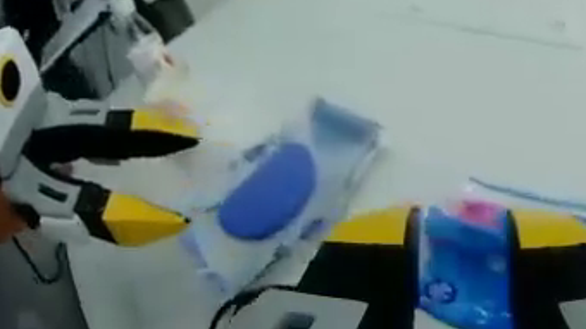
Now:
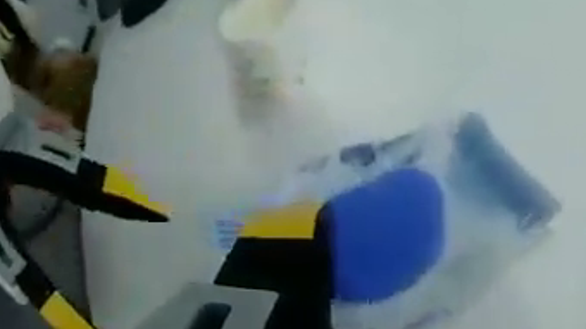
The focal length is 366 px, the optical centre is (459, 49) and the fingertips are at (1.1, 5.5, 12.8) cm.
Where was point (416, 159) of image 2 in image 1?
[289, 137]
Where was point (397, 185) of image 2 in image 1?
[279, 158]
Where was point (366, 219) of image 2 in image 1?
[264, 183]
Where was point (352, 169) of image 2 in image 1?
[253, 161]
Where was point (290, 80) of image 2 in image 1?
[200, 124]
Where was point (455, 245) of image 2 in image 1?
[323, 177]
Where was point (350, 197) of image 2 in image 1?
[251, 176]
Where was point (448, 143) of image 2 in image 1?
[309, 120]
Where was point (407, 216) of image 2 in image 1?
[289, 173]
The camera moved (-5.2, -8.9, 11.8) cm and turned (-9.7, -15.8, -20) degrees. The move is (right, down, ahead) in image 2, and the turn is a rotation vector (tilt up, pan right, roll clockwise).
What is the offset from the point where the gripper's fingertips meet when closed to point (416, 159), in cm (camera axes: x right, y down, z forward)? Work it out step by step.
Match in image 1: (289, 137)
Lens distortion: noticeable, but triangulation still works here
Without the rotation = (289, 137) rotated by (9.7, 15.8, 20) degrees = (393, 29)
Shift in y = 29 - 159 = -130 px
Pixels from centre = 29 - 49 = -20 px
Depth = (focal length * move down - pixels from centre * move ahead) / shift = (366 * (-8.9) - (-20) * 11.8) / (-130) = (-3257.4 - (-236)) / (-130) = -3021.4 / (-130) = 23.2 cm
Right of the camera: about -2.8 cm
Down from the camera: about 7.2 cm
From the fingertips = (right, down, depth) - fingertips = (-2.8, 7.2, 23.2) - (1.1, 5.5, 12.8) = (-3.9, 1.7, 10.4) cm
Is that point where the fingertips would close? no
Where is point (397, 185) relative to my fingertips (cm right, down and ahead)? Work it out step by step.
Match in image 1: (279, 158)
Lens distortion: noticeable, but triangulation still works here
Without the rotation = (279, 158) rotated by (9.7, 15.8, 20) degrees = (380, 44)
Shift in y = 44 - 185 = -141 px
Pixels from centre = 44 - 49 = -5 px
Depth = (focal length * move down - pixels from centre * move ahead) / shift = (366 * (-8.9) - (-5) * 11.8) / (-141) = (-3257.4 - (-59)) / (-141) = -3198.4 / (-141) = 22.7 cm
Right of the camera: about -4.1 cm
Down from the camera: about 8.9 cm
From the fingertips = (right, down, depth) - fingertips = (-4.1, 8.9, 22.7) - (1.1, 5.5, 12.8) = (-5.2, 3.4, 9.9) cm
Is that point where the fingertips would close? no
